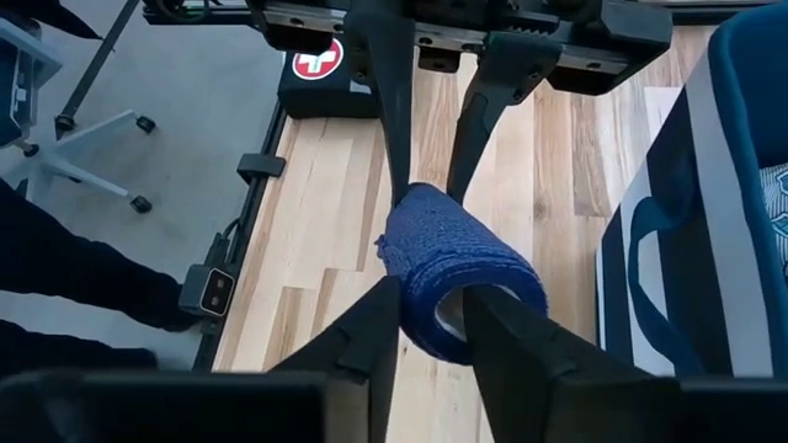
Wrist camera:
> Is the dark blue roll left or right of the gripper, and by how much? Answer in a sentence.
I'd say 2 mm right.
> In the wrist image, what vertical offset does the dark blue roll have from the end effector's pointing axis? Tell me briefly.
Around 13 mm up, I think.
> Please tell me the depth of the dark blue roll as seen from the camera. Tell me briefly.
Roughly 100 mm from the viewpoint.
